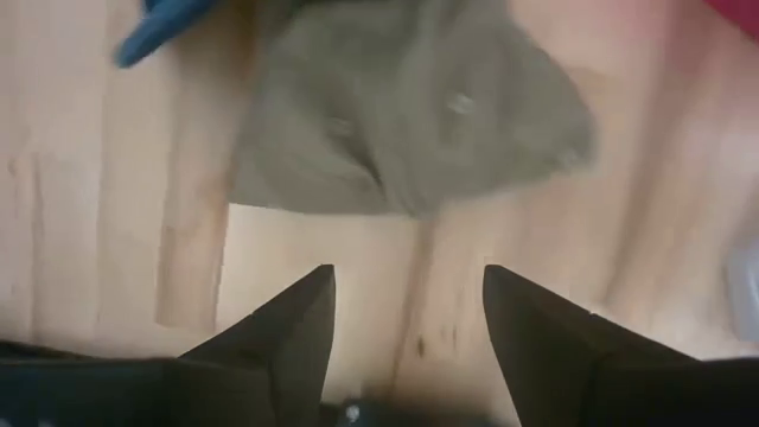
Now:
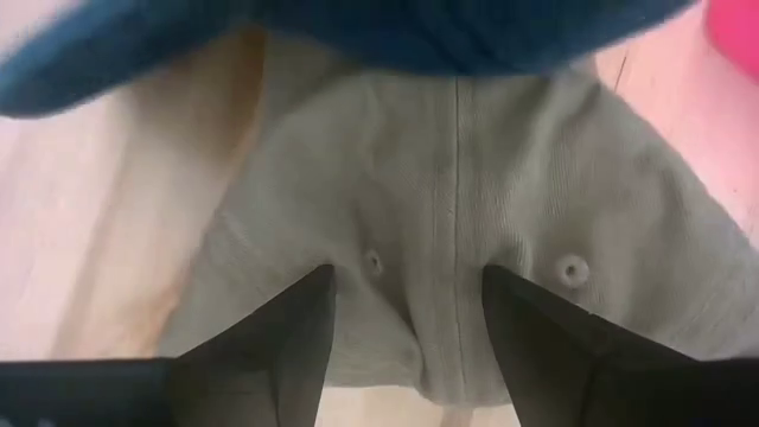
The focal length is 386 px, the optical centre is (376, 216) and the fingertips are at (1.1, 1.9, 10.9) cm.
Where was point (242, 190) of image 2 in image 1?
[258, 98]
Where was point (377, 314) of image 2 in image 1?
[344, 163]
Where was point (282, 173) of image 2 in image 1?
[283, 82]
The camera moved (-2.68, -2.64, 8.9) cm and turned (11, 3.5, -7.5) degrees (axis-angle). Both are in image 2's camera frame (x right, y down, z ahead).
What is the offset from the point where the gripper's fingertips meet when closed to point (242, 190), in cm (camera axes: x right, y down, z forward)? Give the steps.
Same point in image 1: (258, 98)
Lens distortion: small
Without the rotation = (258, 98) rotated by (-11, -3.5, 7.5) degrees = (249, 158)
Disparity in y = 158 − 190 = -32 px
Pixels from centre = 158 − 216 = -58 px
Depth = (focal length × move down − pixels from centre × move ahead) ÷ disparity = (386 × (-2.64) − (-58) × 8.9) ÷ (-32) = (-1019.04 − (-516.2)) ÷ (-32) = -502.84 ÷ (-32) = 15.7 cm
Right of the camera = (x − centre x) × depth ÷ focal length = (242 − 376) × 15.7 ÷ 386 = -5.5 cm
Down from the camera = (y − centre y) × depth ÷ focal length = (190 − 216) × 15.7 ÷ 386 = -1.1 cm
From the fingertips = (right, down, depth) − fingertips = (-5.5, -1.1, 15.7) − (1.1, 1.9, 10.9) = (-6.6, -3.0, 4.8) cm
Between the fingers? no
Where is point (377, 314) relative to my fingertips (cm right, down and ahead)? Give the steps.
Same point in image 1: (344, 163)
Lens distortion: small
Without the rotation = (344, 163) rotated by (-11, -3.5, 7.5) degrees = (323, 232)
Disparity in y = 232 − 314 = -82 px
Pixels from centre = 232 − 216 = 16 px
Depth = (focal length × move down − pixels from centre × move ahead) ÷ disparity = (386 × (-2.64) − 16 × 8.9) ÷ (-82) = (-1019.04 − 142.4) ÷ (-82) = -1161.44 ÷ (-82) = 14.2 cm
Right of the camera = (x − centre x) × depth ÷ focal length = (377 − 376) × 14.2 ÷ 386 = 0.0 cm
Down from the camera = (y − centre y) × depth ÷ focal length = (314 − 216) × 14.2 ÷ 386 = 3.6 cm
From the fingertips = (right, down, depth) − fingertips = (0.0, 3.6, 14.2) − (1.1, 1.9, 10.9) = (-1.1, 1.7, 3.3) cm
Between the fingers? no
